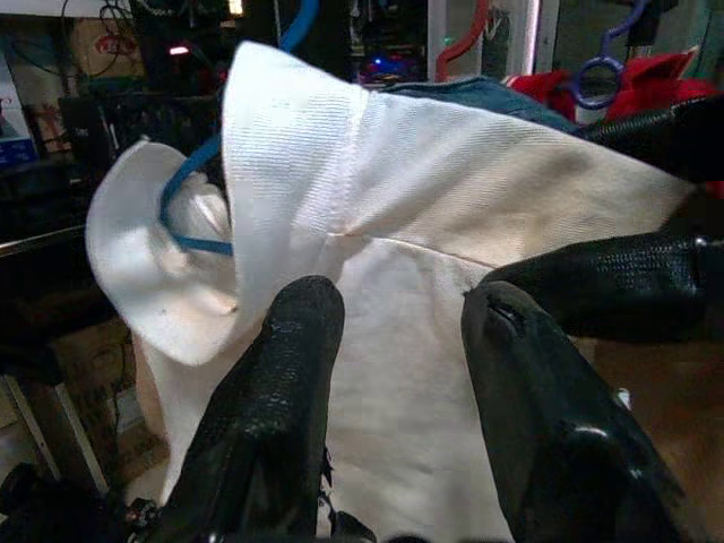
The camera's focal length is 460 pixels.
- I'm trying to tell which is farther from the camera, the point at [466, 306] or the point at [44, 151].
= point at [44, 151]
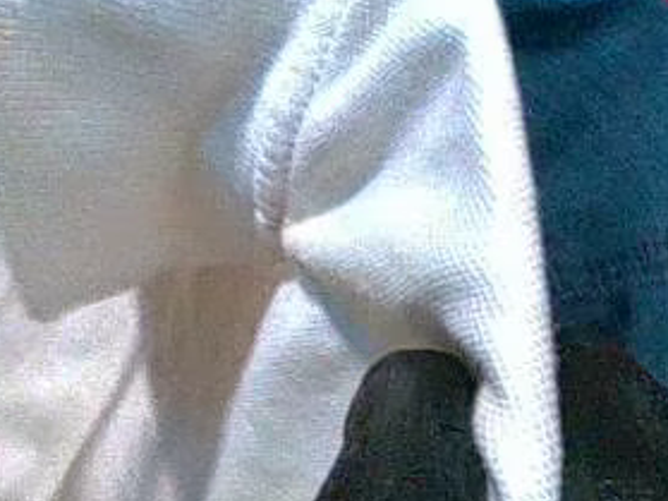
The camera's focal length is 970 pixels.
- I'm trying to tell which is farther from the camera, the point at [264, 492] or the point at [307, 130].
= point at [264, 492]
